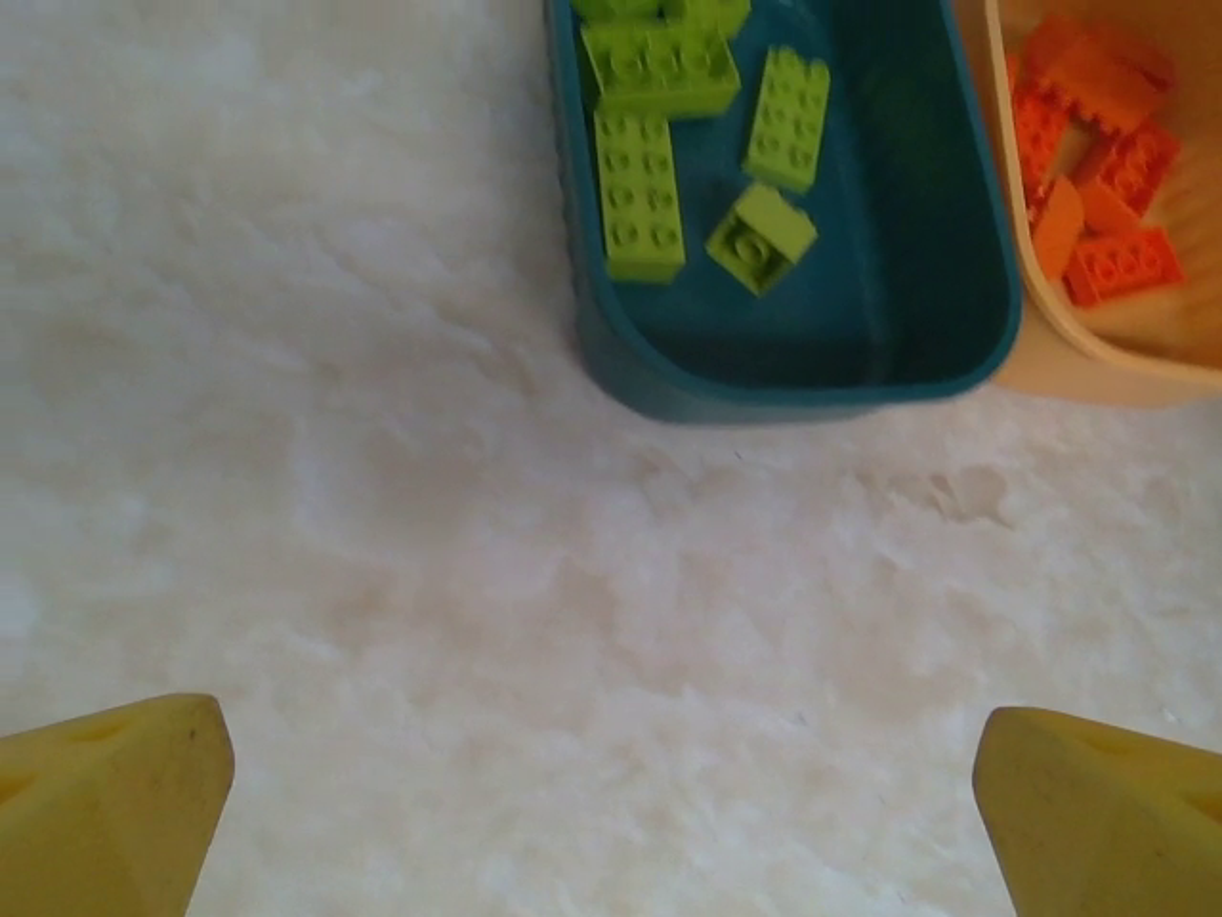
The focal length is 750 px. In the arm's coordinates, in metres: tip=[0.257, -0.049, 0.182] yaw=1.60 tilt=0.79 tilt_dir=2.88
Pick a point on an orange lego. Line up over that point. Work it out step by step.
Orange lego: at (1110, 266)
Going straight down, the gripper lands at: (461, 708)
Error right in the picture: about 0.289 m
Error up in the picture: about 0.200 m
Picture right, in the arm's axes = (cos(yaw), sin(yaw)) = (cos(1.60), sin(1.60)) = (-0.029, 1.000)
Picture up, in the arm's axes = (-sin(yaw), cos(yaw)) = (-1.000, -0.029)
Move = error right * picture right + error up * picture up = 0.289 * (-0.029, 1.000) + 0.200 * (-1.000, -0.029) = (-0.208, 0.283) m
New position = tip + move = (0.257, -0.049) + (-0.208, 0.283) = (0.049, 0.234) m
Length of the move = sqrt((-0.208)^2 + 0.283^2) = 0.351 m
Lined up before the move (within 0.02 m)? 0.351 >= 0.02, so no
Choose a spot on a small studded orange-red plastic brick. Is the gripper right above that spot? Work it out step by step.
Small studded orange-red plastic brick: at (1041, 123)
Going straight down, the gripper lands at: (461, 708)
Error right in the picture: about 0.266 m
Error up in the picture: about 0.278 m
Picture right, in the arm's axes = (cos(yaw), sin(yaw)) = (cos(1.60), sin(1.60)) = (-0.029, 1.000)
Picture up, in the arm's axes = (-sin(yaw), cos(yaw)) = (-1.000, -0.029)
Move = error right * picture right + error up * picture up = 0.266 * (-0.029, 1.000) + 0.278 * (-1.000, -0.029) = (-0.286, 0.258) m
New position = tip + move = (0.257, -0.049) + (-0.286, 0.258) = (-0.029, 0.209) m
Length of the move = sqrt((-0.286)^2 + 0.258^2) = 0.385 m
Lined up (within 0.02 m)? 0.385 >= 0.02, so no
